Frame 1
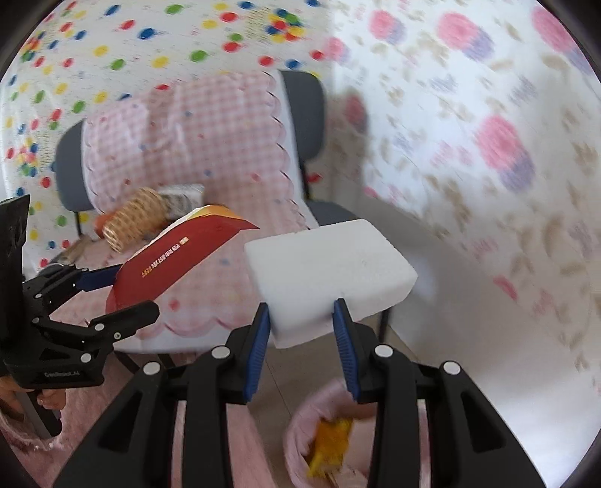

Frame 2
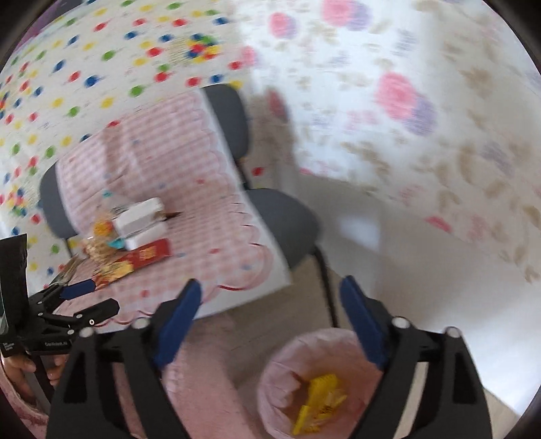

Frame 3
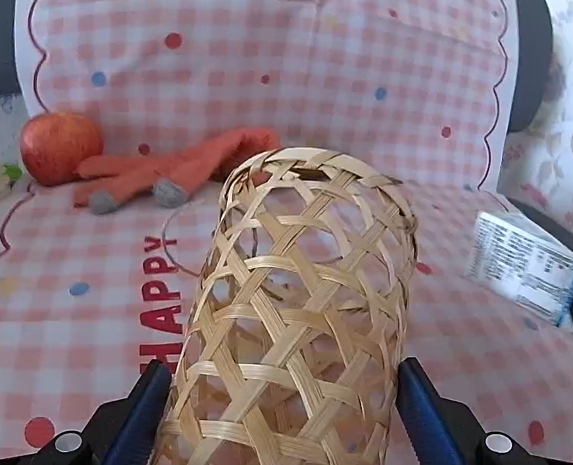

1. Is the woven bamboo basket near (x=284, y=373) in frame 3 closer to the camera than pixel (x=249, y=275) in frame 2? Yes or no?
Yes
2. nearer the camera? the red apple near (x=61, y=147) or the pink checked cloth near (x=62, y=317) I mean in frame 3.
pink checked cloth
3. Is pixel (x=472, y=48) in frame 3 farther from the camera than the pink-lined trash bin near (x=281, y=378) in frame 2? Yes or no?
Yes
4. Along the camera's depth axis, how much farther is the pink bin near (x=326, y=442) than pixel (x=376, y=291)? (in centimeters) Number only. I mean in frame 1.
20.2
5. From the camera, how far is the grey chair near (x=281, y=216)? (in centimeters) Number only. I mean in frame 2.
40.2
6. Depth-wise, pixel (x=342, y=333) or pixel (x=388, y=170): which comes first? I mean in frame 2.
pixel (x=342, y=333)
